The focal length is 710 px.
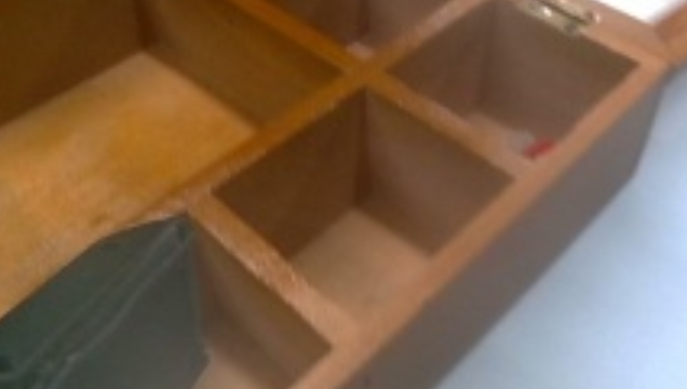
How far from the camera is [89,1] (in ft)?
0.915

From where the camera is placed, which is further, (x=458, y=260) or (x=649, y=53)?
(x=649, y=53)

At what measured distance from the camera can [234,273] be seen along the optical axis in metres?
0.179

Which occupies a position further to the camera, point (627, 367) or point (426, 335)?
point (627, 367)

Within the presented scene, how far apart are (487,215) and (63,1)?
18.7cm

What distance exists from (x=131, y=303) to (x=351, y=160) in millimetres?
148

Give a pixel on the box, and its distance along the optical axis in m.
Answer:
(150,141), 0.271 m

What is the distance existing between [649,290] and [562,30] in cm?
8.7

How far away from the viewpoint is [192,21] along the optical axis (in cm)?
26.9

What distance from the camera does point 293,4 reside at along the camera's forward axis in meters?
0.263

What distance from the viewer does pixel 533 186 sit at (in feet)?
0.571

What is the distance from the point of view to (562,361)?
0.643 ft

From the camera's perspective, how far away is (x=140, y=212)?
0.247m

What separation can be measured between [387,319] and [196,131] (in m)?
0.144

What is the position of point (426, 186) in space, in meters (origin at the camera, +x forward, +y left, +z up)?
(0.211, -0.025, 0.002)

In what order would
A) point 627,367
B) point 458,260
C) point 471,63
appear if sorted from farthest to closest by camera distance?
point 471,63 > point 627,367 > point 458,260

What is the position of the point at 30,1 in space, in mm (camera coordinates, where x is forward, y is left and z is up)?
(264, 109, 68)

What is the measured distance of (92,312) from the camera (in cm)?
7.5
